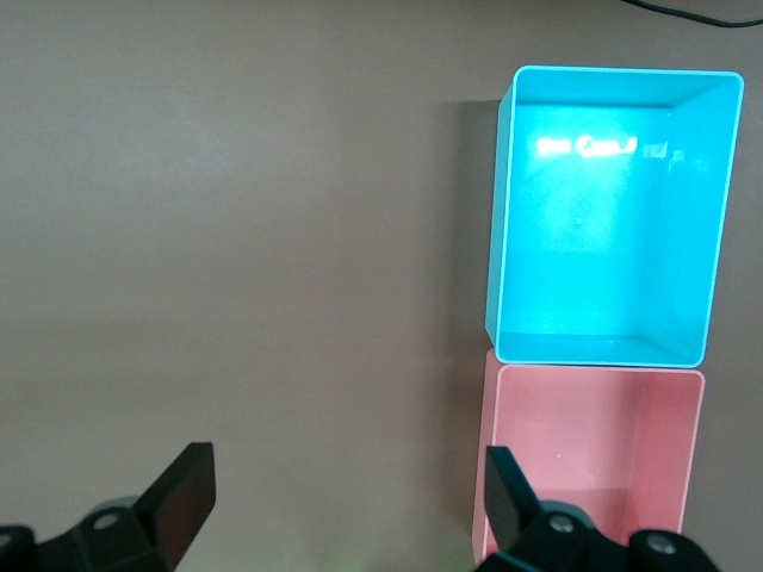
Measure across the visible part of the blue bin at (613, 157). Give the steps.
True size ≈ 32.6 cm
Edge pixels: (604, 364), (622, 69)
Apparent size = √((622 − 604)² + (364 − 69)²) = 296 px
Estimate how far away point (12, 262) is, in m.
0.61
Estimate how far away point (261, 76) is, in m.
0.57
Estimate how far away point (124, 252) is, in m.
0.60
